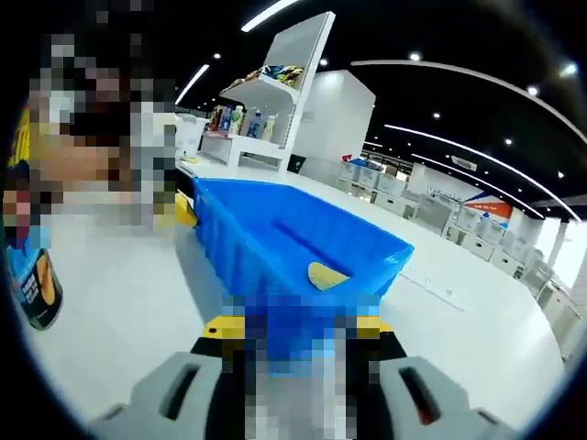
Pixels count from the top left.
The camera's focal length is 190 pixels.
[request] In this image, is the spot at (443, 304) over 40 cm away from the camera? Yes or no?
[reply] no
[request] Camera-to-spot at (432, 214) range?
[reply] I'd estimate 175.3 cm.
[request] The spot at (348, 168) to the spot at (443, 304), how far?
[reply] I get 248.8 cm.
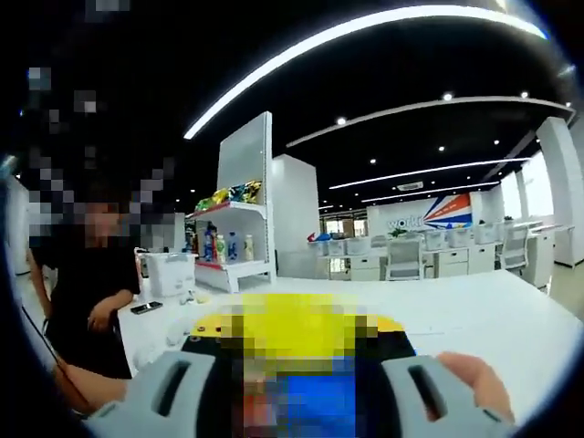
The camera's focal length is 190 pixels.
[request] In this image, is the spot at (190, 273) over 56 cm away from the camera? Yes or no?
[reply] yes
[request] Camera-to-spot at (385, 276) range?
[reply] I'd estimate 219.8 cm.
[request] The spot at (385, 276) to the spot at (183, 301), how far?
[reply] I get 220.3 cm.
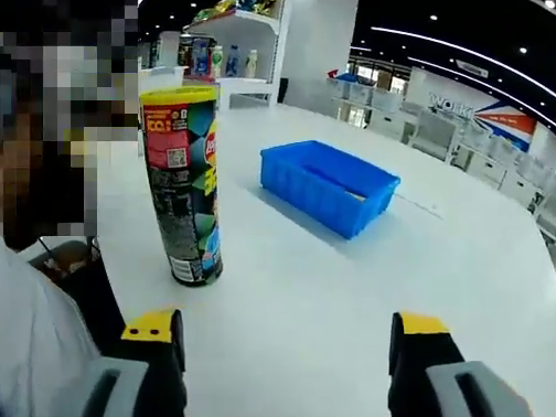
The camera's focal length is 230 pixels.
[request] In this image, is the spot at (188, 55) over 300 cm away from the camera? Yes or no?
[reply] no
[request] Camera-to-spot at (298, 266) range?
[reply] I'd estimate 29.9 cm.
[request] The spot at (298, 266) to the spot at (376, 104), how far?
[reply] I get 252.8 cm.
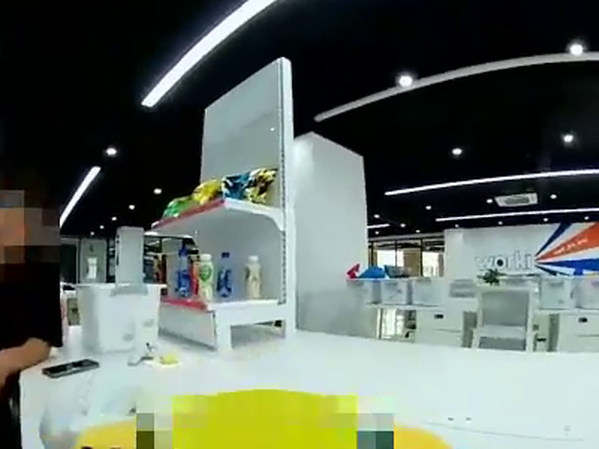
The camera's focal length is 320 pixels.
[request] In this image, is the spot at (210, 250) over 64 cm away from the camera? Yes or no?
[reply] yes
[request] Camera-to-spot at (240, 313) range?
[reply] I'd estimate 106.3 cm.
[request] The spot at (417, 315) to the spot at (524, 277), how far?
[reply] I get 91.7 cm.
